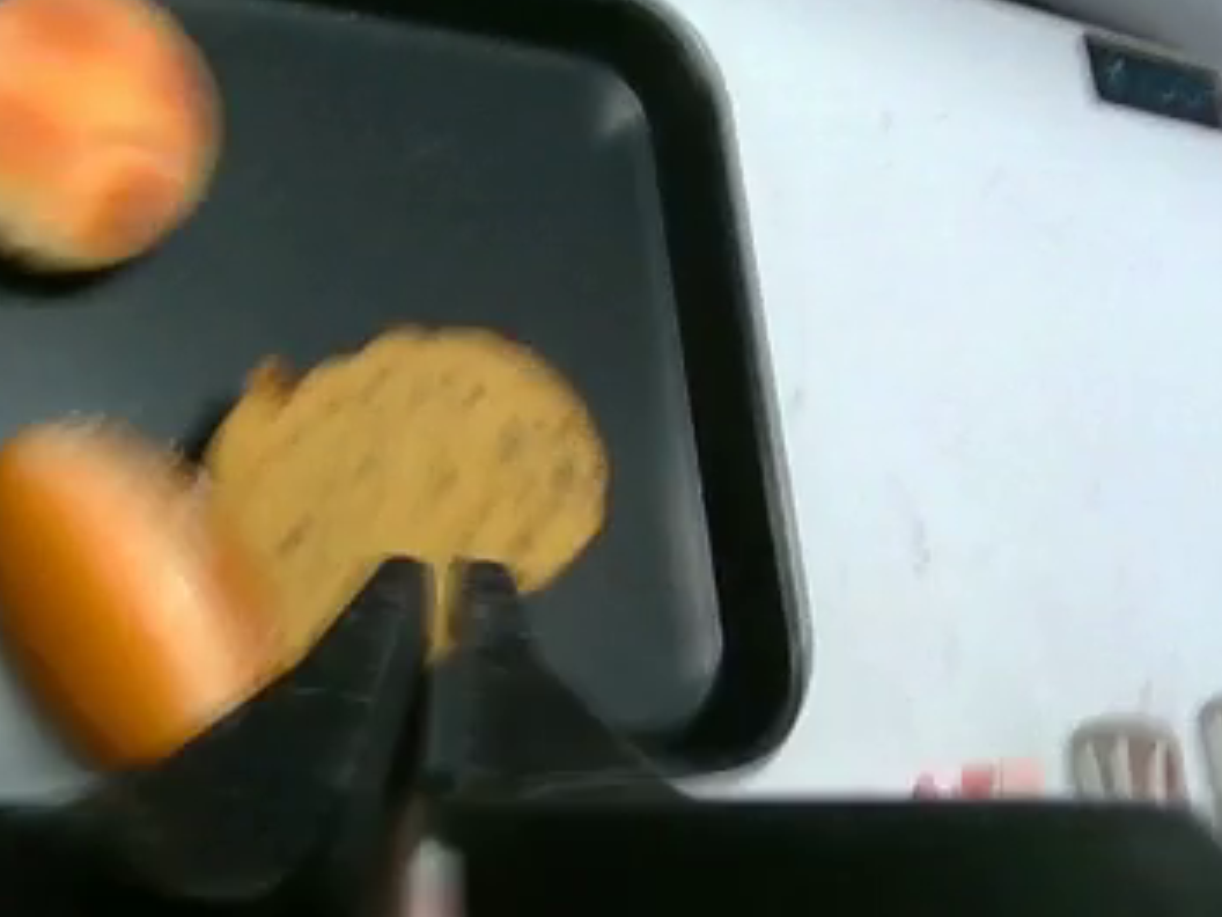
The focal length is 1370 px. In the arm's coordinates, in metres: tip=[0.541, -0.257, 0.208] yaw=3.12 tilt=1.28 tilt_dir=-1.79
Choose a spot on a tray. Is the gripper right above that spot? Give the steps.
Tray: at (466, 144)
Where the gripper would land: (13, 745)
Offset right in the picture ≈ 0.107 m
Offset up in the picture ≈ 0.178 m
Picture right, in the arm's axes = (cos(yaw), sin(yaw)) = (cos(3.12), sin(3.12)) = (-1.000, 0.022)
Picture up, in the arm's axes = (-sin(yaw), cos(yaw)) = (-0.022, -1.000)
Move = offset right × picture right + offset up × picture up = 0.107 × (-1.000, 0.022) + 0.178 × (-0.022, -1.000) = (-0.111, -0.176) m
Target = tip + move = (0.541, -0.257) + (-0.111, -0.176) = (0.430, -0.433) m
Length of the move = √((-0.111)² + (-0.176)²) = 0.208 m
Lined up (within 0.02 m)? 0.208 ≥ 0.02, so no
